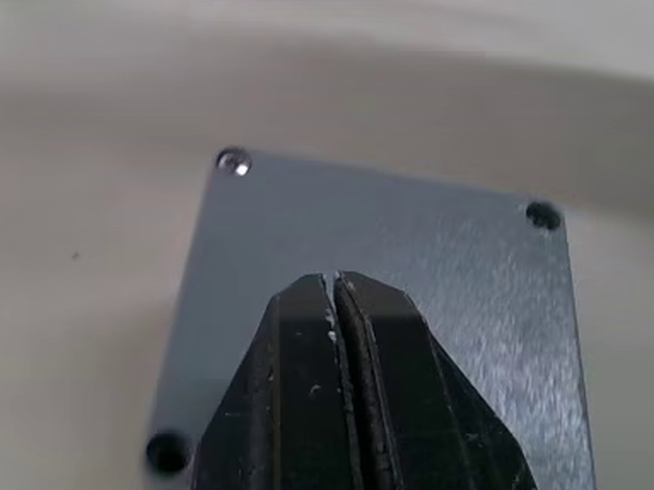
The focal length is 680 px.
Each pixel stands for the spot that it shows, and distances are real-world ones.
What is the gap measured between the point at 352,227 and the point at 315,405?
0.069 meters

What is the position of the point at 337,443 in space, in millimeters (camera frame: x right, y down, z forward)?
(1, 18, 63)

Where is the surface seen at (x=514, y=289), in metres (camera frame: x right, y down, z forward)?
(0.035, 0.008, 0.130)

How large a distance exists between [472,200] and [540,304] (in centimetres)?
2.6

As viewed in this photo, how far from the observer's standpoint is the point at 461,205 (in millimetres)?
139

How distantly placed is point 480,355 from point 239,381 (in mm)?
59

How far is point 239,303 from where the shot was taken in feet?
0.388

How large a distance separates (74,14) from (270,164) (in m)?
0.144

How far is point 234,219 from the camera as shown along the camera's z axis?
0.129m

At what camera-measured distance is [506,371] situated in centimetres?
11.9

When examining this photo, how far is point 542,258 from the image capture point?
0.444 ft

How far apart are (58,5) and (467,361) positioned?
0.660 ft

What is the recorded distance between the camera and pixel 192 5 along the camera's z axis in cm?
24.9

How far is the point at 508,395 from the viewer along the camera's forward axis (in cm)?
11.6

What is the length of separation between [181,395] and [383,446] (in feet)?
0.170

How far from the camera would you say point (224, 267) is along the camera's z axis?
12.2 cm

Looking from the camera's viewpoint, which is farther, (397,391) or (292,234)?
(292,234)

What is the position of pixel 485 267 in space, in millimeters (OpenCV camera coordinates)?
(30, 4, 132)

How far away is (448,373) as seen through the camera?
2.79 inches
